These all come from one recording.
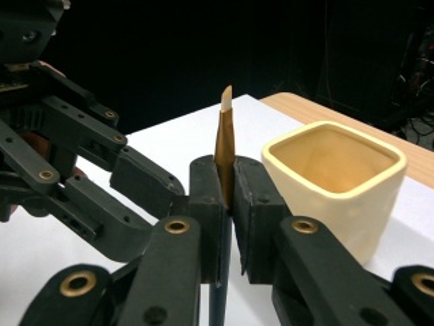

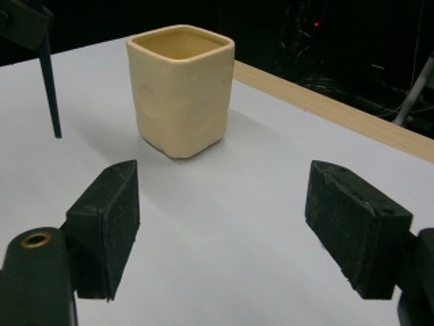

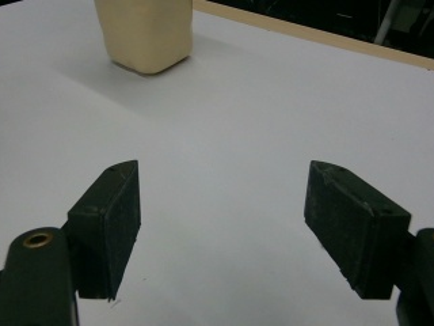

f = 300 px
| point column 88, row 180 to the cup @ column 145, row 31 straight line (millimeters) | 157 |
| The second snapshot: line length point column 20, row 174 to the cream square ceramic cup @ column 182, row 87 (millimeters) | 186 |
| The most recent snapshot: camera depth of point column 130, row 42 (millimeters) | 292 |
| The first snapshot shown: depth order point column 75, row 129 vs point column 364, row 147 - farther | point column 364, row 147 |
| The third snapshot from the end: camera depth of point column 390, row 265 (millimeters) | 269 |
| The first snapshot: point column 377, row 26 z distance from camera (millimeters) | 1311 |
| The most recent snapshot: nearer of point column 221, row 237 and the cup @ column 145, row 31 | point column 221, row 237 |
